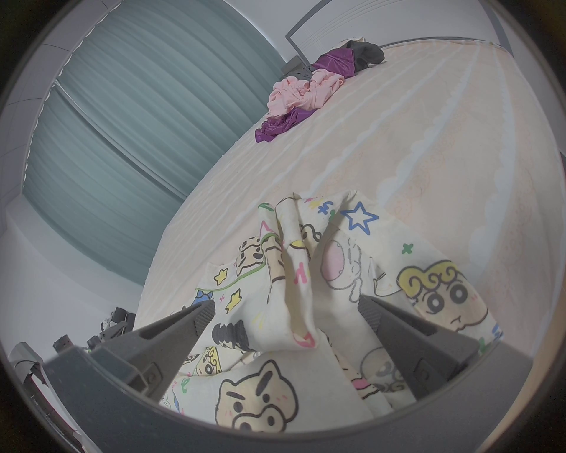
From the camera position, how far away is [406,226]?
83 mm

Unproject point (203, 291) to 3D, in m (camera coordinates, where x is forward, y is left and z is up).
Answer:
(0.155, 0.091, -0.074)

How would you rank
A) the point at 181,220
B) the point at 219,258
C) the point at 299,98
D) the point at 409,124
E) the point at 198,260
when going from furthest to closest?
the point at 181,220
the point at 299,98
the point at 198,260
the point at 219,258
the point at 409,124

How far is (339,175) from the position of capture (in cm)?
15.0

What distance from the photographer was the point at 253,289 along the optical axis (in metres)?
0.114

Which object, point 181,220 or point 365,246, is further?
point 181,220

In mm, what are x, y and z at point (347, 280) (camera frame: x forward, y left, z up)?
(92, -42, -35)

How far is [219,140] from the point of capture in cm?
129.9

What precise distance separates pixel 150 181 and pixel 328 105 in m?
1.721

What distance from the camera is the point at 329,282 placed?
9.9 cm

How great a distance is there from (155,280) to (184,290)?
407mm

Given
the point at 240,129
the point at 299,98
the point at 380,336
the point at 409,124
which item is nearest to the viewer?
the point at 380,336

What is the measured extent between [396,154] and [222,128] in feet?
5.222

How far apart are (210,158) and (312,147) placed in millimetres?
1479

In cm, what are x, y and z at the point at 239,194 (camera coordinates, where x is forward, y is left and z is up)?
(30.2, 8.8, 6.6)

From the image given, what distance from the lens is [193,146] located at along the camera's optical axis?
4.036 ft

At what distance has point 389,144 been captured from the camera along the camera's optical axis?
4.94 inches

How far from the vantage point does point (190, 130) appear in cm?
114.3

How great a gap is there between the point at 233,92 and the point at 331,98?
1361mm

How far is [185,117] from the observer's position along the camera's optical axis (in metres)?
1.062

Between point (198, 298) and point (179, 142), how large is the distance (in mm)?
1597

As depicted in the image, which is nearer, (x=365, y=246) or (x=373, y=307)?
(x=373, y=307)

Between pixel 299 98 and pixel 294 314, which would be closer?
pixel 294 314
